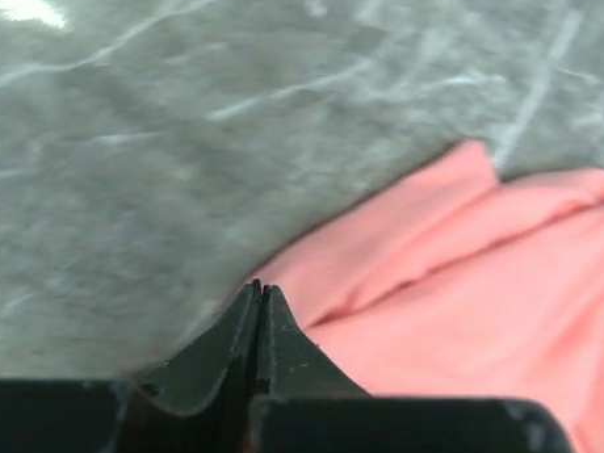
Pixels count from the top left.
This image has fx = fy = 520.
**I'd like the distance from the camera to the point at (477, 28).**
Looks like 0.268 metres.

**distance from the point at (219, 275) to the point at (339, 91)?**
About 0.102 metres.

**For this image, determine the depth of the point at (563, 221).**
That's 0.292 metres.

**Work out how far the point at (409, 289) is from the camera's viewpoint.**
Around 0.254 metres.

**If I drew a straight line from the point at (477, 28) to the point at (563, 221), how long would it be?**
About 0.117 metres apart.

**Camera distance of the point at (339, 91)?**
0.241 metres from the camera.

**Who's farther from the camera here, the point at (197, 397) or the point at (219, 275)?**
The point at (219, 275) is deeper.

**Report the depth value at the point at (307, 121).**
0.237 metres, roughly.

